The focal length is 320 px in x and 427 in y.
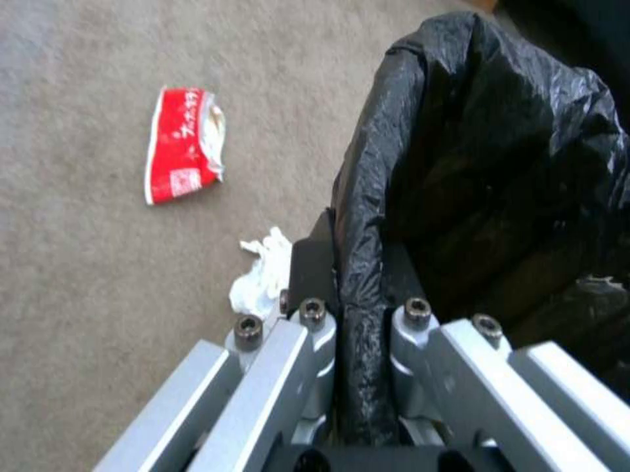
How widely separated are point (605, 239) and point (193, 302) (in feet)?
1.251

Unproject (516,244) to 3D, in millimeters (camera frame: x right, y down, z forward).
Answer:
(121, 5, 190)

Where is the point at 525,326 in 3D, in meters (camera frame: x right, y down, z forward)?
(0.133, 0.044, 0.200)

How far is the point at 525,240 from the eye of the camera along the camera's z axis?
189 millimetres

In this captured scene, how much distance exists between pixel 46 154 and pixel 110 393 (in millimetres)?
240

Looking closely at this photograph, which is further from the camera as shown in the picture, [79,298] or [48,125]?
[48,125]

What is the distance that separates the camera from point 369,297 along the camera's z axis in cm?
9.5

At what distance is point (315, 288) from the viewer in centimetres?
10.0

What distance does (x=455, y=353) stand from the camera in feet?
0.237

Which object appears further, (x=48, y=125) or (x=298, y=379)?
(x=48, y=125)

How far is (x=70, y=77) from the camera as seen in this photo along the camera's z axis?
17.51 inches

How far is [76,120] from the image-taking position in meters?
0.423

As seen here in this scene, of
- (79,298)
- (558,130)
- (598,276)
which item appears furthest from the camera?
(79,298)

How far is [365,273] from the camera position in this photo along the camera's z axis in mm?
97

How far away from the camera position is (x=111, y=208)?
0.397 meters

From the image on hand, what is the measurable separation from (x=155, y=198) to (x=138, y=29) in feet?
0.856

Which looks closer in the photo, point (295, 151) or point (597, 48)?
point (295, 151)

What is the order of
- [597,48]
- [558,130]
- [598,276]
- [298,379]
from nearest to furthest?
1. [298,379]
2. [558,130]
3. [598,276]
4. [597,48]

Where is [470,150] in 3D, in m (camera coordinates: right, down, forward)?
(0.075, -0.030, 0.151)

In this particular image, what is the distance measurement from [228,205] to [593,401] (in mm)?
441

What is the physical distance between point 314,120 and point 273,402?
57.3 cm

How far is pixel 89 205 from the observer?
0.388 metres

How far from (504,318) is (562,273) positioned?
0.037 m
